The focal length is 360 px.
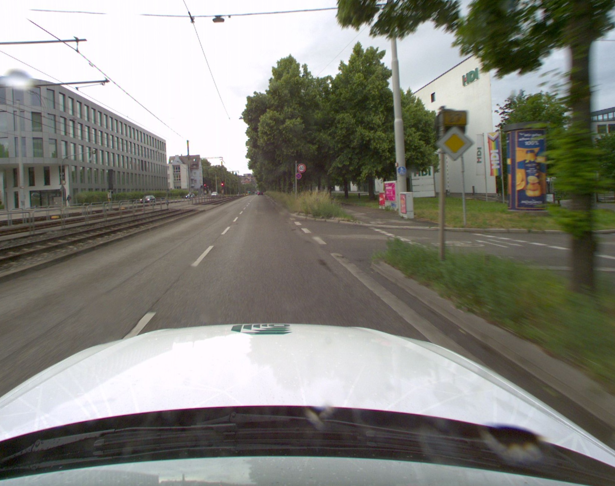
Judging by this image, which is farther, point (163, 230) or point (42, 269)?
point (163, 230)

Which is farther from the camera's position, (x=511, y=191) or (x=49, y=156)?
(x=49, y=156)

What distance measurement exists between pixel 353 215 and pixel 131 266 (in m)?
13.6

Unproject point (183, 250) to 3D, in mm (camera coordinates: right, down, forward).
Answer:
(-3340, 210, 9307)

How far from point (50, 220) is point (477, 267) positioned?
23.6 meters

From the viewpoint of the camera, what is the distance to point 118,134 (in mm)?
66293

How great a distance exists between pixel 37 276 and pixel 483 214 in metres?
16.5

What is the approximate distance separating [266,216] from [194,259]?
545 inches

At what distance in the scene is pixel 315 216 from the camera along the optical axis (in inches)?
754

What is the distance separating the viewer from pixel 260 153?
3741 cm

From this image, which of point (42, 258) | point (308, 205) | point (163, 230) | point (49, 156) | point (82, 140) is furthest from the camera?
point (82, 140)

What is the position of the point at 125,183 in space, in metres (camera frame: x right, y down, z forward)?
(-38.71, -12.14, 70.48)

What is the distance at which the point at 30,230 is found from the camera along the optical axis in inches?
575

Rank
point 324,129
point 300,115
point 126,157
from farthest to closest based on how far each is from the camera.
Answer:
point 126,157, point 324,129, point 300,115

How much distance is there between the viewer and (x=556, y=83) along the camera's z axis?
13.5 ft

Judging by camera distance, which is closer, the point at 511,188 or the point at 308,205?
the point at 511,188

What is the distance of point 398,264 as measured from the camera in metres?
6.86

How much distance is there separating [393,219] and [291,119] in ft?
45.7

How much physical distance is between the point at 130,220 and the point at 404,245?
57.8 ft

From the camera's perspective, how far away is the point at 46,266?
7174mm

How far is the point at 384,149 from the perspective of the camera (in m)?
27.7

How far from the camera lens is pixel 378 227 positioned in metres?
15.2

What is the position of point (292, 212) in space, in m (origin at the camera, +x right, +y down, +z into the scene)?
(-1.09, -2.03, 23.48)
